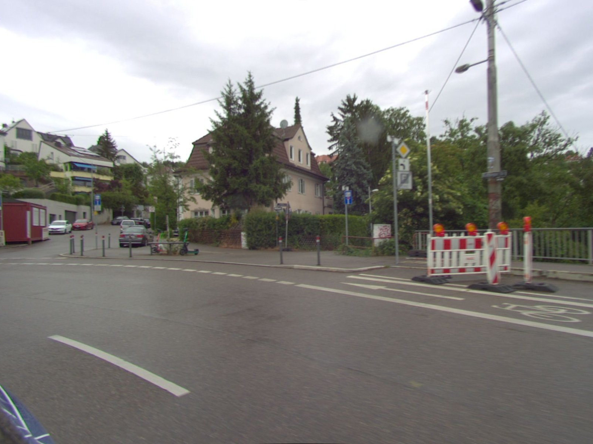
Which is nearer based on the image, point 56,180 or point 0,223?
point 0,223

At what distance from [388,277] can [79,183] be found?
8406cm

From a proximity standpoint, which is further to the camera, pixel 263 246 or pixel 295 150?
pixel 295 150

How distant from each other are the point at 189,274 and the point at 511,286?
8.28 meters

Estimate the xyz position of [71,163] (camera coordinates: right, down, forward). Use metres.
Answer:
(-43.35, -10.94, 72.28)

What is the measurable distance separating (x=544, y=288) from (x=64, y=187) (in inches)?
2852

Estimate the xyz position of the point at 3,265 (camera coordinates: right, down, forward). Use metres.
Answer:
(-11.33, 1.62, 14.56)

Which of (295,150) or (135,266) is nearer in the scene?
(135,266)

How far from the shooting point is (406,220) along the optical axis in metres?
16.6

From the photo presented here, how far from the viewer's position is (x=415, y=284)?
8389 millimetres

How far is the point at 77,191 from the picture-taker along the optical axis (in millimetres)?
70406

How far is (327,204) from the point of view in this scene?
4458 cm

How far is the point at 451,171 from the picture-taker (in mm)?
19133

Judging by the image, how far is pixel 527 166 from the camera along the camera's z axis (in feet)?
85.0

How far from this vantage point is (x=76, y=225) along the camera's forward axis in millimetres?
48807

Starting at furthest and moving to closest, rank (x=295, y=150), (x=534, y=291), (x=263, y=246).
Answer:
(x=295, y=150) > (x=263, y=246) > (x=534, y=291)

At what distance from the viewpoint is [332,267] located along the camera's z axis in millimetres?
11339

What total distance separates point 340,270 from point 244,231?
46.1ft

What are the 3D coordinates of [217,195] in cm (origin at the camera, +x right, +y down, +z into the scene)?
(-591, -188, 2764)

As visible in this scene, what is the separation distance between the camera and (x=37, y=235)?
101 feet

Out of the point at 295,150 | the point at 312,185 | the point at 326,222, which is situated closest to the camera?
the point at 326,222

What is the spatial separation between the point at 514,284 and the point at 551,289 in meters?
0.90

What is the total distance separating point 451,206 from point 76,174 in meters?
73.6
